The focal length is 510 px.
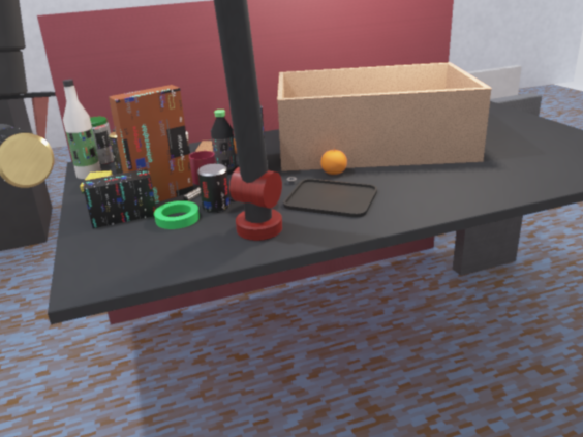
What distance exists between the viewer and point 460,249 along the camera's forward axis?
8.224 ft

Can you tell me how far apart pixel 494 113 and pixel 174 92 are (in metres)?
1.281

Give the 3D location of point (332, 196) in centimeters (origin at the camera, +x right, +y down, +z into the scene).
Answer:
(10.8, -5.9, 135.8)

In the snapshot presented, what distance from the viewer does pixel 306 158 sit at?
1.530m

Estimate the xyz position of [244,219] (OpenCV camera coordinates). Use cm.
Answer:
(-11.1, 0.1, 119.2)

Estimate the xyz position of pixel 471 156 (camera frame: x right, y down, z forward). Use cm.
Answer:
(53.4, -18.6, 153.1)

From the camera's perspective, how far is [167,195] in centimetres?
139.3

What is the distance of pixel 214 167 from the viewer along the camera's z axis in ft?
4.241

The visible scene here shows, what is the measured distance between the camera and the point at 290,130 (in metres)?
1.489

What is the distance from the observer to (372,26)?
7.045 ft

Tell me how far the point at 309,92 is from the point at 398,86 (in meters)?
0.317

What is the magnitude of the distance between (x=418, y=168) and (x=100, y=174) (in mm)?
953

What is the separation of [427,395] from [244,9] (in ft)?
4.980

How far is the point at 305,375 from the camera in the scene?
6.565ft

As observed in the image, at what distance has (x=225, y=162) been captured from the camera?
1.520 metres

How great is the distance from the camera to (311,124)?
1481 mm
